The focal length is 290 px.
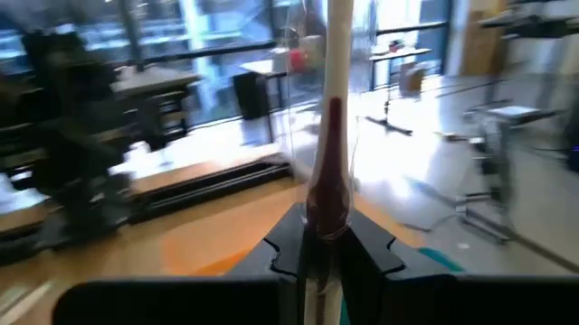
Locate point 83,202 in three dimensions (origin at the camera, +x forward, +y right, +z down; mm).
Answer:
(459, -337, 65)

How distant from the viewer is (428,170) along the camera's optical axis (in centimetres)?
224.8

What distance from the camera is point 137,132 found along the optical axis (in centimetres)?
31.5

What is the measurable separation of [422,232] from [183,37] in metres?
2.963

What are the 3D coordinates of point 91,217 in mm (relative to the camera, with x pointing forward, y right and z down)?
(463, -327, 89)

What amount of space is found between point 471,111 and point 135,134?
3569 millimetres

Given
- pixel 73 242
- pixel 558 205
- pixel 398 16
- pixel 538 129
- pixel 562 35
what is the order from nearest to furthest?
pixel 73 242 < pixel 558 205 < pixel 562 35 < pixel 538 129 < pixel 398 16

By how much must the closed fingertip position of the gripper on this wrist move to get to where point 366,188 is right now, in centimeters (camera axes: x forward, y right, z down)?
(200.1, 50.4, 17.2)

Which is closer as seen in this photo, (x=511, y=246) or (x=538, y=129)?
(x=511, y=246)

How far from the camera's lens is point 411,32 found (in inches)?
166.19

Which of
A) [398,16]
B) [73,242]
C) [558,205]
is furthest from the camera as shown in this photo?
[398,16]

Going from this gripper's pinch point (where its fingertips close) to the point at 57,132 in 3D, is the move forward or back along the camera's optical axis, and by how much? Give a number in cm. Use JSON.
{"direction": "forward", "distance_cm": 15.7}

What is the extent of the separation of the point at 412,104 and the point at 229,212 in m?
3.820

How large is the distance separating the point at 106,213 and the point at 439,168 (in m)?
2.286

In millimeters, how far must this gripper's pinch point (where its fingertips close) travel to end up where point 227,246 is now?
315

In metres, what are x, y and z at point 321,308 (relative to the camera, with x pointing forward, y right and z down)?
(0.089, 0.008, 0.045)

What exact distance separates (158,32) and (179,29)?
0.689 ft

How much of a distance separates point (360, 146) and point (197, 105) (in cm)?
194.8

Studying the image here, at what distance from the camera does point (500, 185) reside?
1.477 metres

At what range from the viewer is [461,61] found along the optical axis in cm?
449.6

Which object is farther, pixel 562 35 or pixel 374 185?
pixel 562 35

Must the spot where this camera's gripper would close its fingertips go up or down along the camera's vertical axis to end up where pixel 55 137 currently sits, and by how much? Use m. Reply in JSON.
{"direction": "up", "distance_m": 0.041}

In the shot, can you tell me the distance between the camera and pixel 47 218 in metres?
0.481

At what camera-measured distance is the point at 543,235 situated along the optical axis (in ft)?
5.038

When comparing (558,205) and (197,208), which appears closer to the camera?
(197,208)

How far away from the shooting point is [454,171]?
7.257 ft

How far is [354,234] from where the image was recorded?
0.077 meters
